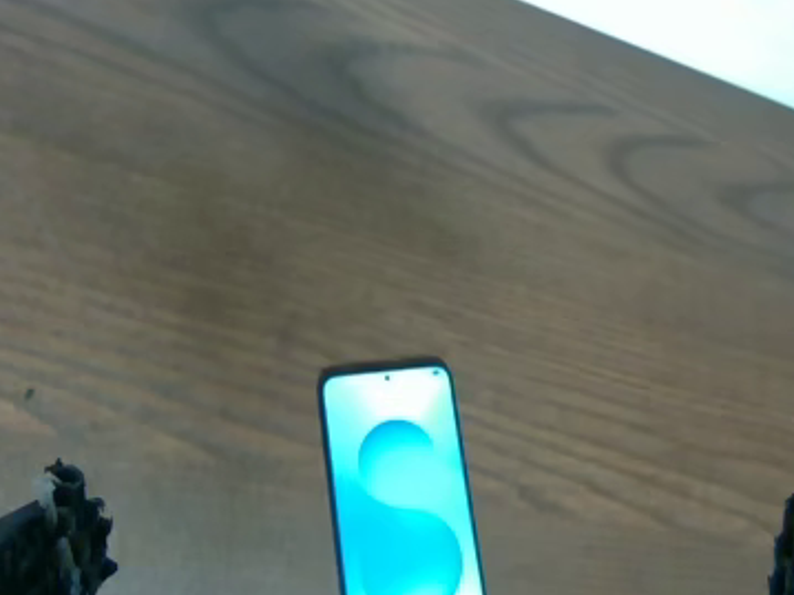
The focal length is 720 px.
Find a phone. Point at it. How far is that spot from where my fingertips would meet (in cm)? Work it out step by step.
Where the fingertips would meet: at (437, 547), depth ≈ 9.5 cm
Phone: at (401, 498), depth ≈ 37.7 cm
Ahead = object depth - fingertip depth = 37.7 - 9.5 = 28.2 cm
Right of the fingertips ≈ -2.2 cm
Down from the fingertips ≈ 7.4 cm
Straight-line distance = √(ahead² + right² + down²) = √(28.2² + (-2.2)² + 7.4²) = 29.2 cm
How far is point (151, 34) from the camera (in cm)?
40.8
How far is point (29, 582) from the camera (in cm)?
8.0
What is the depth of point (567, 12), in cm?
52.6
